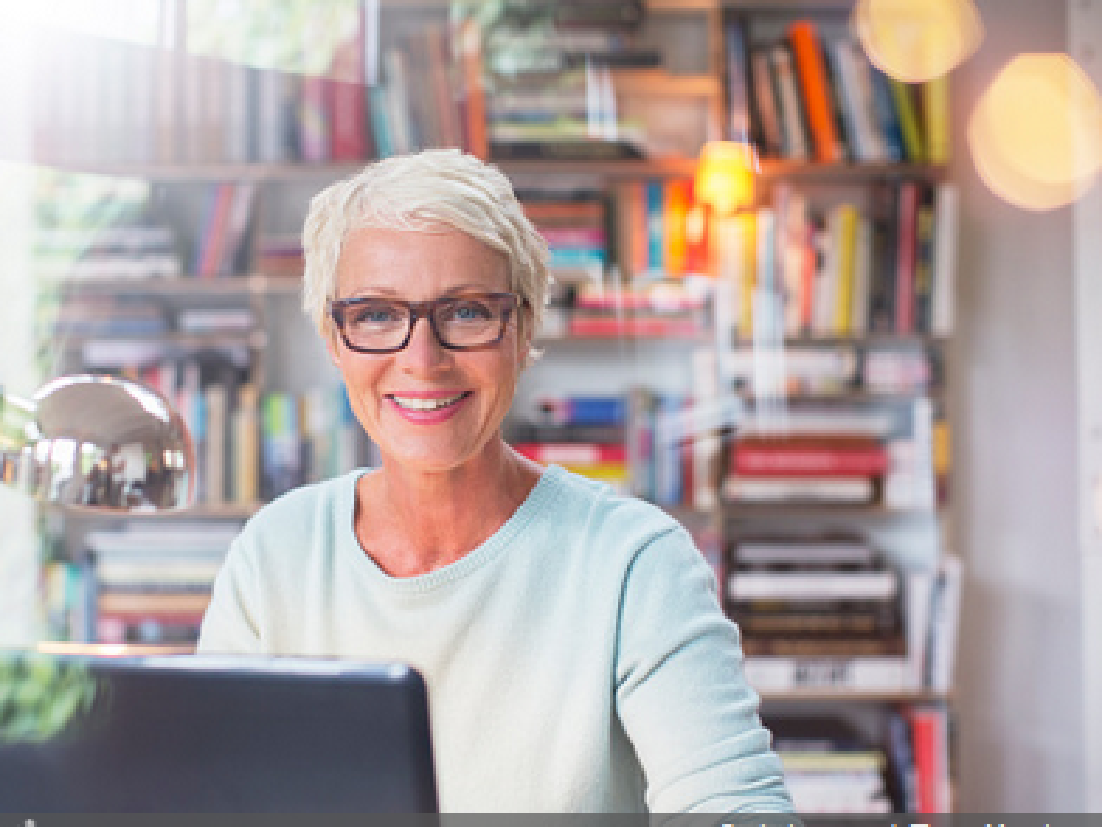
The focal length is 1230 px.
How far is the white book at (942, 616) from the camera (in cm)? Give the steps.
Edges: (952, 554), (936, 692)
Actual size ≈ 25.3 cm
Apparent size = √((952 − 936)² + (692 − 554)²) = 139 px
Distance from the camera = focal length × actual size ÷ apparent size = 1230 × 25.3 ÷ 139 = 223.9 cm
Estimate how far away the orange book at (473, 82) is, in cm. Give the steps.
Edges: (468, 19), (477, 157)
Actual size ≈ 25.5 cm
Apparent size = √((477 − 468)² + (157 − 19)²) = 138 px
Distance from the camera = focal length × actual size ÷ apparent size = 1230 × 25.5 ÷ 138 = 227.3 cm
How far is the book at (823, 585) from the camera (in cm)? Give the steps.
Edges: (727, 587), (898, 586)
Actual size ≈ 31.0 cm
Apparent size = √((898 − 727)² + (587 − 586)²) = 171 px
Distance from the camera = focal length × actual size ÷ apparent size = 1230 × 31.0 ÷ 171 = 223.0 cm
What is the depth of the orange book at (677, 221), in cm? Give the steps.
Edges: (678, 178), (675, 276)
Actual size ≈ 18.4 cm
Apparent size = √((678 − 675)² + (276 − 178)²) = 98 px
Distance from the camera = focal length × actual size ÷ apparent size = 1230 × 18.4 ÷ 98 = 230.9 cm
